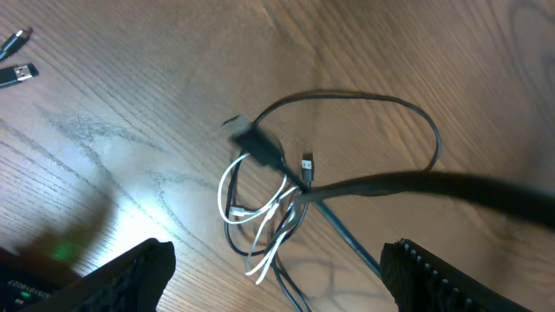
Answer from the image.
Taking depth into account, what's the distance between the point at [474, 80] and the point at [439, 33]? 90 mm
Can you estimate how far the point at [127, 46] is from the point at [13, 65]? 101 mm
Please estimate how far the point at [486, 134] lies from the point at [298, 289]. 362 mm
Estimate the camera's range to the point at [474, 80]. 387 mm
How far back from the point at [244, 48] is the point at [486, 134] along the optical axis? 113 mm
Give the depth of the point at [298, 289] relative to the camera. 410 mm
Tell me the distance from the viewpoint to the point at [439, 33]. 356 mm
